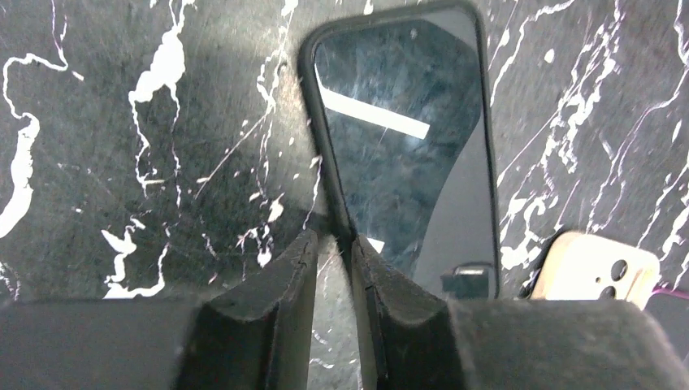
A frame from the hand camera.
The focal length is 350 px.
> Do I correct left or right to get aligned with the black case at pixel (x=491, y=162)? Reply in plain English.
For alignment with the black case at pixel (x=491, y=162), the direction of travel is right.
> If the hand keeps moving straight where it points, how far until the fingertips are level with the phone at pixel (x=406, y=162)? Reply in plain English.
Along the gripper's pointing direction, the phone at pixel (x=406, y=162) lies ahead of the fingertips by 33 millimetres.
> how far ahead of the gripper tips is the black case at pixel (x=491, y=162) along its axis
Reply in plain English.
The fingertips would draw level with the black case at pixel (x=491, y=162) after a forward move of 38 millimetres.
